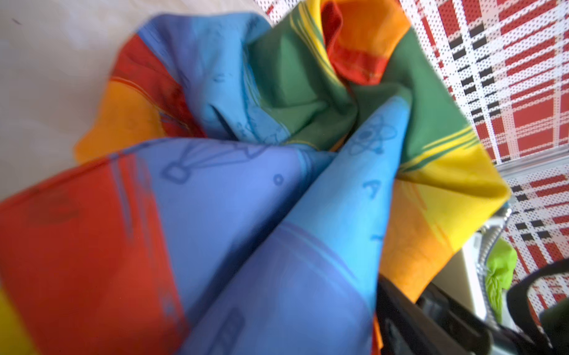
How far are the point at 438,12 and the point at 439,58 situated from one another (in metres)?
0.095

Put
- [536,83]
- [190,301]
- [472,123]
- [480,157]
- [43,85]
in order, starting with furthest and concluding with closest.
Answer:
[472,123], [536,83], [43,85], [480,157], [190,301]

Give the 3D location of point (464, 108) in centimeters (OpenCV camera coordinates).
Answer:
(47.6, -17.1, 53.3)

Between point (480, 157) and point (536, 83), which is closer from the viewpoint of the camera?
point (480, 157)

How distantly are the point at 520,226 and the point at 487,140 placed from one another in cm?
26.1

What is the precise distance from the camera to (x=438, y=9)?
0.373 metres

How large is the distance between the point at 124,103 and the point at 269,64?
95mm

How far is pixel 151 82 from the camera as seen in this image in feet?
0.470

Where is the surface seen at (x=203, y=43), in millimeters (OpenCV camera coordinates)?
(-51, -79, 131)

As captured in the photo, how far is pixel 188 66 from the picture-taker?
131 mm

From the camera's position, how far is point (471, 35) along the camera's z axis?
1.306 ft

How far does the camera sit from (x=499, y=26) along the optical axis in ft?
1.243

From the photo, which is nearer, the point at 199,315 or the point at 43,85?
the point at 199,315

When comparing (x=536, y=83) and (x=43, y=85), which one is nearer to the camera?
(x=43, y=85)

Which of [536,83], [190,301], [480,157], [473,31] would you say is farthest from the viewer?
[536,83]

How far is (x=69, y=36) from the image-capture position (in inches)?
5.61

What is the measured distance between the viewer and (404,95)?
10.8 centimetres

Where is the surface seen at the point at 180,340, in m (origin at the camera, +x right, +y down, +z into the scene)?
(-0.031, 0.046, 0.065)

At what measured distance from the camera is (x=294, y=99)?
0.132 metres

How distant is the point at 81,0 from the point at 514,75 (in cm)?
73.4

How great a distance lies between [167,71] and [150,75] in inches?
0.44

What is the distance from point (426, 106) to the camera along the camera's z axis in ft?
0.350

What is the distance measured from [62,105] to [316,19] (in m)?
0.157
